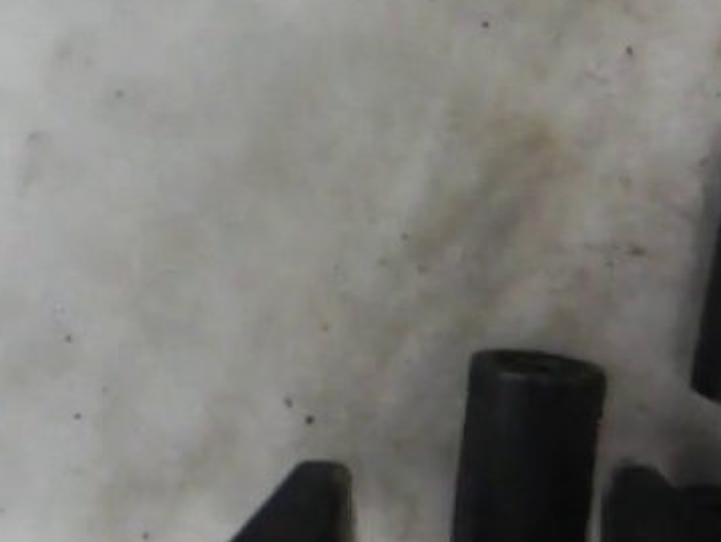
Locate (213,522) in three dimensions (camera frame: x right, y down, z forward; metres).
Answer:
(-0.020, 0.034, 0.139)

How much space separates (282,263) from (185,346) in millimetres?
17

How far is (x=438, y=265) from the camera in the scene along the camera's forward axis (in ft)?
0.44

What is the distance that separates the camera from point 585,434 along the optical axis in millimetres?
122

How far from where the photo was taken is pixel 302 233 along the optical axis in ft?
0.44

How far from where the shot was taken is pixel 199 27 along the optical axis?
131 mm

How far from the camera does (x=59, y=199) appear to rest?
13.5cm

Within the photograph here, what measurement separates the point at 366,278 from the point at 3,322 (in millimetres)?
48

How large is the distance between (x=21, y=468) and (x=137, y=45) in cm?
5.9

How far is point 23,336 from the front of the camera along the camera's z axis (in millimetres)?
138

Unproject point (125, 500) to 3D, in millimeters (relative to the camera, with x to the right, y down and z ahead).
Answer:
(-31, 31, 139)

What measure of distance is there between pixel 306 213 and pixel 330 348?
0.02 metres

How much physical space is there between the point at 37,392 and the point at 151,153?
36 mm

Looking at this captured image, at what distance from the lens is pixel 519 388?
0.393ft

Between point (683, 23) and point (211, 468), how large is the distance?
8.7cm

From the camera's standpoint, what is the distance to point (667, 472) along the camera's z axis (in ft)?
0.44

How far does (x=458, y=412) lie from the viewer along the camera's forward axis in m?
0.14

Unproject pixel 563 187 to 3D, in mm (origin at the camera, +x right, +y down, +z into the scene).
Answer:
(27, -11, 131)
